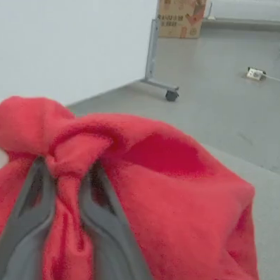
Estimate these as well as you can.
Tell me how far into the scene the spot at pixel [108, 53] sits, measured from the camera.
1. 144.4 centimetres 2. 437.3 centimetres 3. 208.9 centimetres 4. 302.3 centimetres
1
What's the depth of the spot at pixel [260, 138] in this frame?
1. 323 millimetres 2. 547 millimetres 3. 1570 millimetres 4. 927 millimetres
3
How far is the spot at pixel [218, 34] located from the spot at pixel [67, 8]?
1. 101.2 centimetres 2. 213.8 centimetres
2
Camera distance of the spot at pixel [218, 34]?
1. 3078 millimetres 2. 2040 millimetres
1
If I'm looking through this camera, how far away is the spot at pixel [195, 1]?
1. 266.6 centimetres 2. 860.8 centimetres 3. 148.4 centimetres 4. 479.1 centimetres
1
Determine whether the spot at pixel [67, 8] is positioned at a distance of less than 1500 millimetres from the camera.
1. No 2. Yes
2
